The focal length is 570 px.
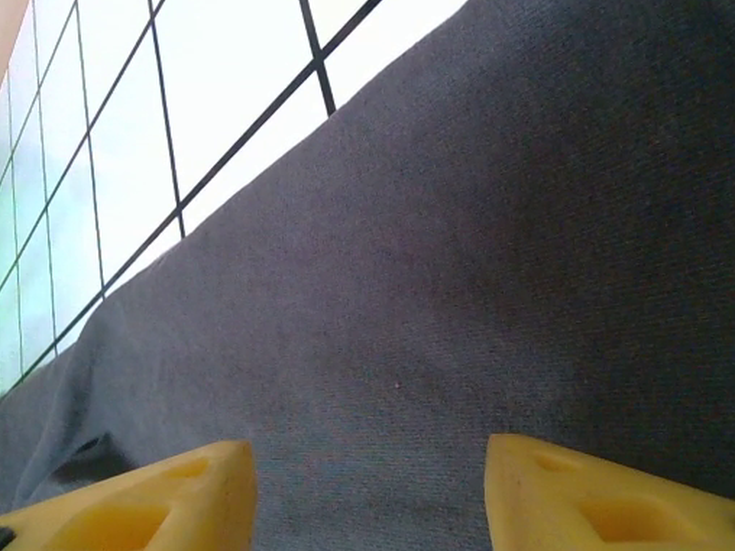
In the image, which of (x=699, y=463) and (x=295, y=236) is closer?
(x=699, y=463)

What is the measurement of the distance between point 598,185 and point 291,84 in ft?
0.360

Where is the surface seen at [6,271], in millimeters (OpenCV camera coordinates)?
(-317, -4, 492)

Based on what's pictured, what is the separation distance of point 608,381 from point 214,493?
0.065 m

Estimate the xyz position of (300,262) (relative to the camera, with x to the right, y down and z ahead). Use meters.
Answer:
(-0.019, -0.004, 0.158)

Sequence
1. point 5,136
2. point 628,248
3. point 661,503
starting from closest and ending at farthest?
1. point 661,503
2. point 628,248
3. point 5,136

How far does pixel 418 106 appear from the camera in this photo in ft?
0.413

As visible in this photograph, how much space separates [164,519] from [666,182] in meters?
0.085

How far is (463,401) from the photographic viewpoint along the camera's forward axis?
0.118 m

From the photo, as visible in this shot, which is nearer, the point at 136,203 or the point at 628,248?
the point at 628,248

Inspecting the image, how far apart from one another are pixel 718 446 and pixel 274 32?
16.4cm

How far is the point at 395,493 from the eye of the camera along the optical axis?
13.1cm

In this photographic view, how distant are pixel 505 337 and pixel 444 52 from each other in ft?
0.198

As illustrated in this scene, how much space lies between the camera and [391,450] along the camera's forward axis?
13.2cm

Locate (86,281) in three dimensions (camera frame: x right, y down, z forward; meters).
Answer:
(-0.162, 0.003, 0.324)

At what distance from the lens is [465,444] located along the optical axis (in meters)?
0.118

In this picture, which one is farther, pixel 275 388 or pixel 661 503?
pixel 275 388

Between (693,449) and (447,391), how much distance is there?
0.153ft

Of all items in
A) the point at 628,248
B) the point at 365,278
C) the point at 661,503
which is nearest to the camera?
the point at 661,503

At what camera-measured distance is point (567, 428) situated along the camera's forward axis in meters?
0.103

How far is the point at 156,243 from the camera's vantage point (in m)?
0.249

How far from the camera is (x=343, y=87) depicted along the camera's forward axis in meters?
0.157

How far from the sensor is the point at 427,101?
0.123 meters
